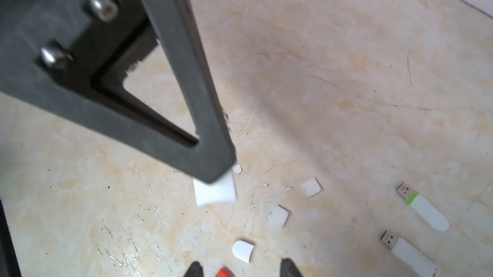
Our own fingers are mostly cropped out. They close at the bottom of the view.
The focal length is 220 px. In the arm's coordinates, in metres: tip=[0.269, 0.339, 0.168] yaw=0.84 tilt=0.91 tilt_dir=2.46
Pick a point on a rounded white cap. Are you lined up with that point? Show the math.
Rounded white cap: pixel (243, 251)
Going straight down, the gripper lands at: (249, 265)
Error right in the image ≈ -0.006 m
Error up in the image ≈ 0.012 m
Image right, in the arm's axes = (cos(yaw), sin(yaw)) = (cos(0.84), sin(0.84)) = (0.667, 0.745)
Image up, in the arm's axes = (-sin(yaw), cos(yaw)) = (-0.745, 0.667)
Move = error right × image right + error up × image up = -0.006 × (0.667, 0.745) + 0.012 × (-0.745, 0.667) = (-0.013, 0.004) m
Target = tip + move = (0.269, 0.339) + (-0.013, 0.004) = (0.256, 0.343) m
Distance to move = √((-0.013)² + 0.004²) = 0.014 m
Lined up (within 0.02 m)? 0.014 < 0.02, so yes
